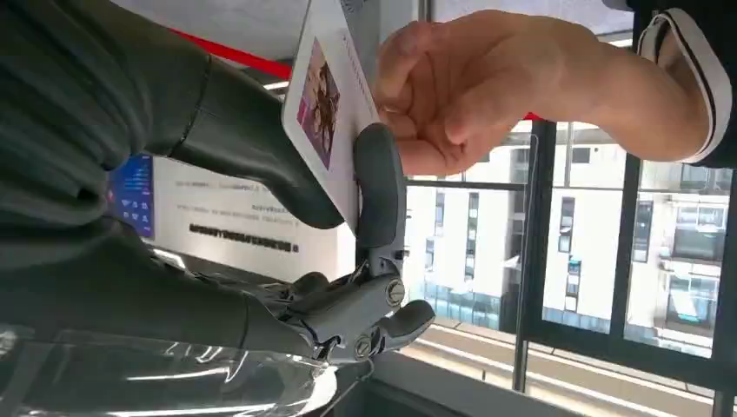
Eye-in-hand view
how far the surface at (391,21) from the surface at (160,164)
[A] 0.99 meters [B] 3.99 meters [C] 0.49 meters [D] 1.99 meters
Answer: [B] 3.99 meters
Need depth of the surface at (160,164) from the camera.
[A] 4.38 meters [B] 2.65 meters
Answer: [A] 4.38 meters
distance camera the surface at (391,21)
[A] 1.28 meters [B] 3.41 meters [C] 0.79 meters [D] 2.09 meters
Answer: [A] 1.28 meters
i need the depth for the surface at (168,243)
[A] 1.87 meters [B] 2.83 meters [C] 1.24 meters [D] 4.27 meters
Answer: [D] 4.27 meters
